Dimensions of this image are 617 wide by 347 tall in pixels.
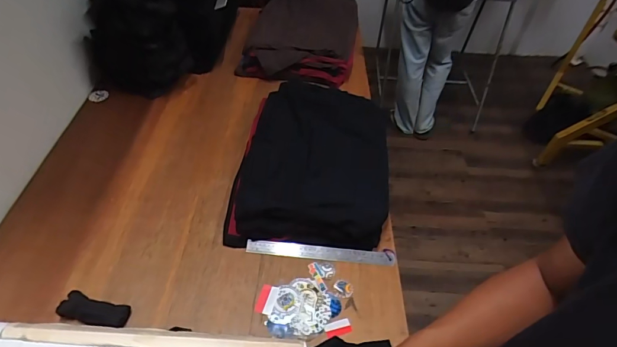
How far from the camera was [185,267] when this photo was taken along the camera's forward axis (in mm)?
794

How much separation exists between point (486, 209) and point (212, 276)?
166.6 centimetres

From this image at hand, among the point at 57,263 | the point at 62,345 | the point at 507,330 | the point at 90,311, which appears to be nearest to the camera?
the point at 507,330

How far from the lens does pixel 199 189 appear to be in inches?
37.35

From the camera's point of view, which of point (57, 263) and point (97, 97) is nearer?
point (57, 263)

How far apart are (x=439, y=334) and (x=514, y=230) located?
5.773ft

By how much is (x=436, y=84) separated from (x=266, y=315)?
1877mm

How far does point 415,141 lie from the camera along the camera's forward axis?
225.4 centimetres

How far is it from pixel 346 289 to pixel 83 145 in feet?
2.620

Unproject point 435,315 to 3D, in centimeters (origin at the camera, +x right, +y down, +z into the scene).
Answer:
(53.1, 59.3, 156.5)

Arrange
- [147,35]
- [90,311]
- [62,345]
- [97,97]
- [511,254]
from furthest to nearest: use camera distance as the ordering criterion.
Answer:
[511,254] → [97,97] → [147,35] → [90,311] → [62,345]

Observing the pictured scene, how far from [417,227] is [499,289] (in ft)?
4.780

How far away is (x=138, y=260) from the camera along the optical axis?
0.786 meters

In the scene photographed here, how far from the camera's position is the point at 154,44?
3.517ft

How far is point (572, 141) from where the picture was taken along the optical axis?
6.923 ft

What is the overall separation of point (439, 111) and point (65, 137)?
2.234 metres

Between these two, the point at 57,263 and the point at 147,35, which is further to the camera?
the point at 147,35

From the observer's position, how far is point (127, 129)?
41.34 inches

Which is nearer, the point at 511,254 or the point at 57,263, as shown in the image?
the point at 57,263

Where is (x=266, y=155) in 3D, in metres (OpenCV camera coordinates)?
(-0.113, -0.048, 0.999)

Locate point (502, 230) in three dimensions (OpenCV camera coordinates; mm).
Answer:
(986, 290, 1902)

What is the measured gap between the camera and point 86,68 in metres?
1.164

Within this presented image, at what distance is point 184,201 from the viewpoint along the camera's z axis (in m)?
0.925
